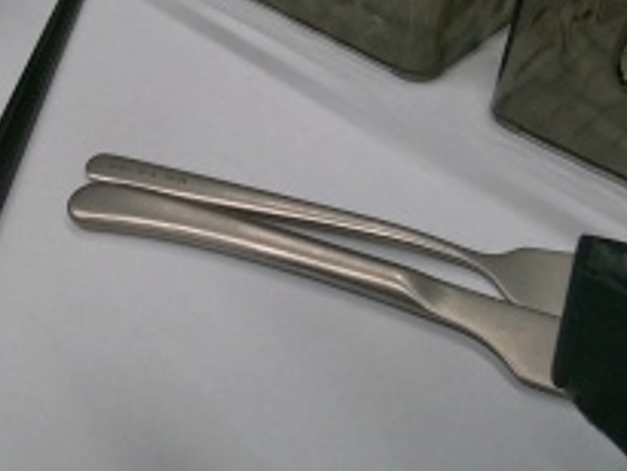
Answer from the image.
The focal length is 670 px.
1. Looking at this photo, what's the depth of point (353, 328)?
18.3 cm
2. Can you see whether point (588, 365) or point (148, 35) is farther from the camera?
point (148, 35)
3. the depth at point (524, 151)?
22.8 cm
